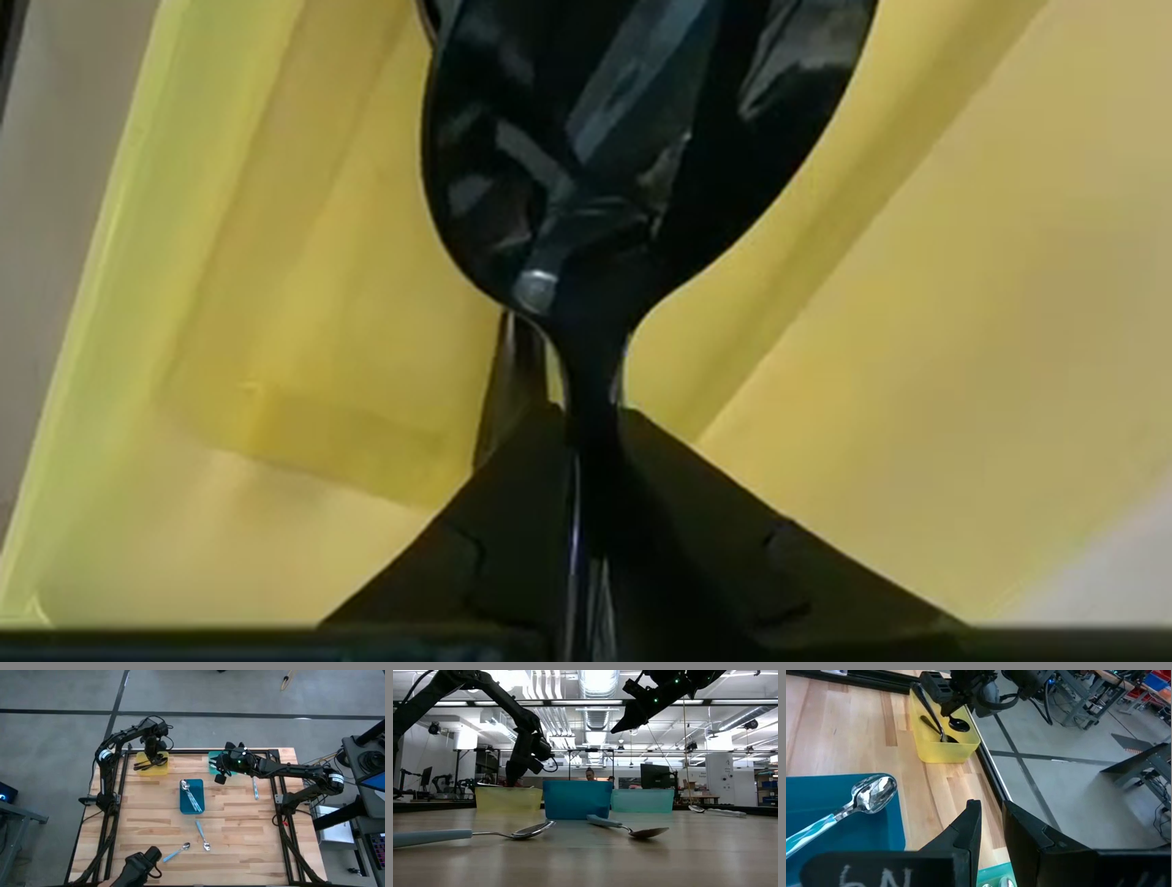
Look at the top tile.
How far from the camera would you say the black spoon at (648, 50) is?
(a) 5 inches (b) 10 inches (c) 3 inches (d) 2 inches
c
Tell me by how much the surface at (342, 162) is farther from the camera than the surface at (736, 554).
(a) 4 inches (b) 2 inches (c) 3 inches (d) 7 inches
c
Range to the surface at (870, 135)?
(a) 6 inches (b) 3 inches
a
What's the range from the camera to the surface at (58, 442)?
(a) 6 inches (b) 4 inches (c) 3 inches
a
